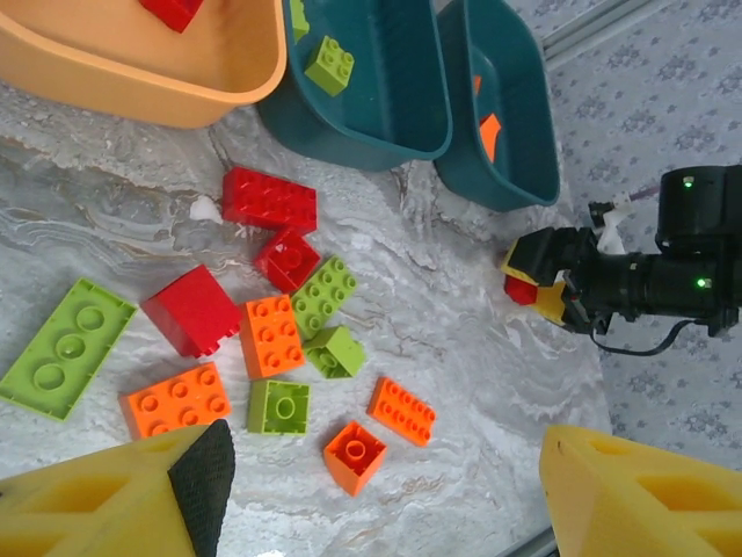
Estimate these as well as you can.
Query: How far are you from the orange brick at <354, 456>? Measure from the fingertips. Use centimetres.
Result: 24.3
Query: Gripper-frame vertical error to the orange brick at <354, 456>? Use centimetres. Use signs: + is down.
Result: 17.7
